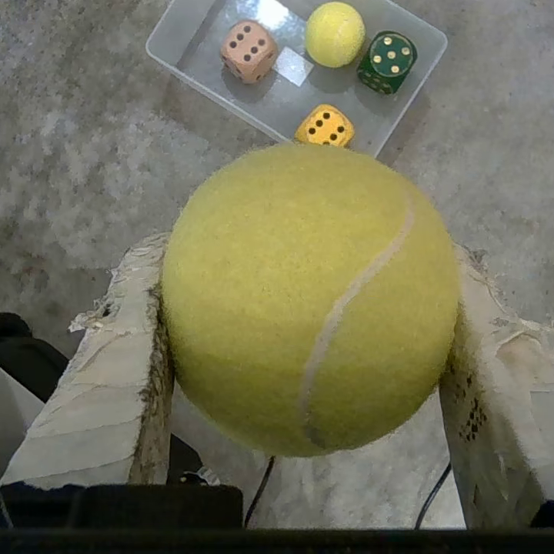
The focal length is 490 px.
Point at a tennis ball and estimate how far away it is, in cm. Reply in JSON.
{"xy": [334, 28], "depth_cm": 52.2}
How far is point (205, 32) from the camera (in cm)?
58.5
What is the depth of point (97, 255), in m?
0.607
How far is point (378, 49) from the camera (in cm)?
52.6
